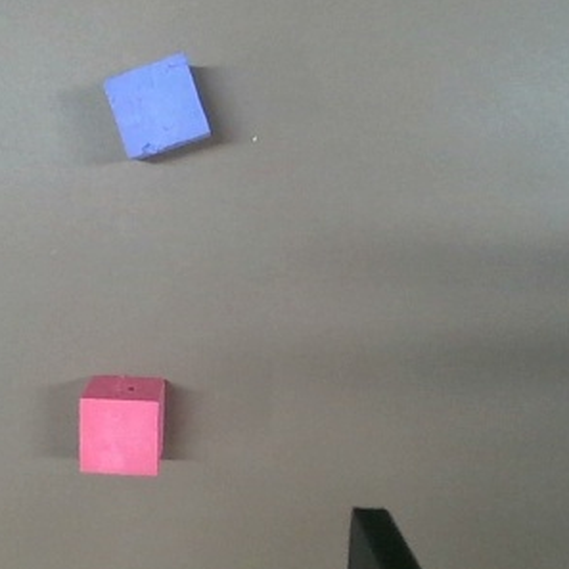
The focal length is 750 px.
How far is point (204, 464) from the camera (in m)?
0.616
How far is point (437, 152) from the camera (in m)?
0.575
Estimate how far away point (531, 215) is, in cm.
57.8
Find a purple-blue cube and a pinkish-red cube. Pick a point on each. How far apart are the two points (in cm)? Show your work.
Purple-blue cube: at (156, 110), depth ~ 51.9 cm
Pinkish-red cube: at (123, 426), depth ~ 55.5 cm
Difference in the image plane ~ 23.0 cm
Depth difference = 55.5 - 51.9 = 3.6 cm
Straight-line distance = sqrt(difference in the image plane**2 + depth difference**2) = sqrt(23.0**2 + 3.6**2) = 23.3 cm
